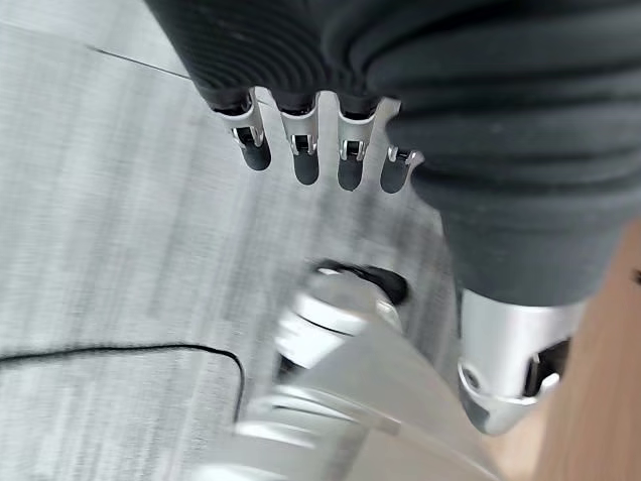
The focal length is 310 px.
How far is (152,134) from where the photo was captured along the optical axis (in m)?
0.589

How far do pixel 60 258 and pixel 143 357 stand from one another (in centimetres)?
22.3

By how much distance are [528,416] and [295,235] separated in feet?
1.729

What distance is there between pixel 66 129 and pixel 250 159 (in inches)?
22.66

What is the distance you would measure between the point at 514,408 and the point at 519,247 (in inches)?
1.92

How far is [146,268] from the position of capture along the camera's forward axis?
0.575 m

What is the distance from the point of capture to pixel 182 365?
1.868 ft

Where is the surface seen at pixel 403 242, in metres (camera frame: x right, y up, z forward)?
(0.162, -0.004, 0.614)

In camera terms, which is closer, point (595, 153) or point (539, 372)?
point (595, 153)

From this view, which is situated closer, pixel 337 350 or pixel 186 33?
pixel 186 33

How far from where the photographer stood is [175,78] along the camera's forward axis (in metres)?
0.597

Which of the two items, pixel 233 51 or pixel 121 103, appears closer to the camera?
pixel 233 51

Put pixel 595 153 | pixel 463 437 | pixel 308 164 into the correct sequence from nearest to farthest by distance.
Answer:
pixel 595 153 < pixel 463 437 < pixel 308 164

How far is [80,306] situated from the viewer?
0.563 metres

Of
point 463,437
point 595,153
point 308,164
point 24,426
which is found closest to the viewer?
point 595,153

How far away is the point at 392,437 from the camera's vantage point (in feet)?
0.410

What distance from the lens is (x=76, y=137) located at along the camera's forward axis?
0.578 m

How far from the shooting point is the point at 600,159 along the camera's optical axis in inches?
1.86

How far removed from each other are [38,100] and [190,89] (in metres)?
0.258

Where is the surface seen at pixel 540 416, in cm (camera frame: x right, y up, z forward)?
(38.9, -31.2, 54.0)

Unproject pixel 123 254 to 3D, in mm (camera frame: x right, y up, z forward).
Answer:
(-347, -26, 573)

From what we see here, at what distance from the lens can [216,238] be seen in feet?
1.924

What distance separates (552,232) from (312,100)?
0.121m
